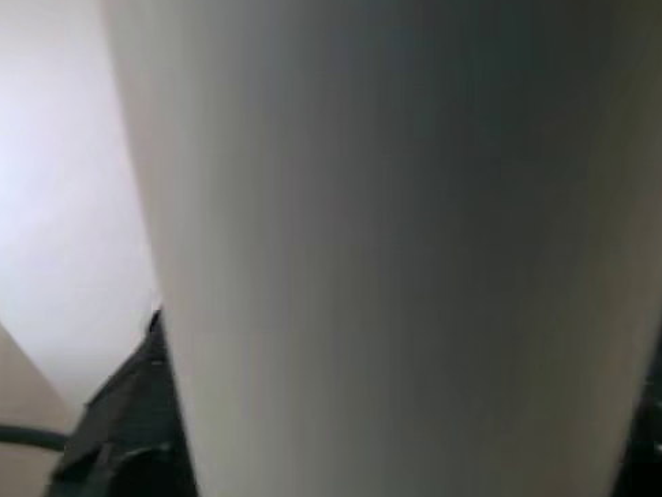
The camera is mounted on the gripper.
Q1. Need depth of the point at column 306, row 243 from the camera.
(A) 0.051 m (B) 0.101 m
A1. A

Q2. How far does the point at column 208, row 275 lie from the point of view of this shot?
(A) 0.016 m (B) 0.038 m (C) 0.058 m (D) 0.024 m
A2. C

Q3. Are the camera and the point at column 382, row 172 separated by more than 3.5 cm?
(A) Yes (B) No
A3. A

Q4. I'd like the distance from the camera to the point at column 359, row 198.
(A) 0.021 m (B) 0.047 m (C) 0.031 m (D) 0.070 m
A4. B

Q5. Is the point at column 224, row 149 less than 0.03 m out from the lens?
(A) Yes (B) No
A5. B

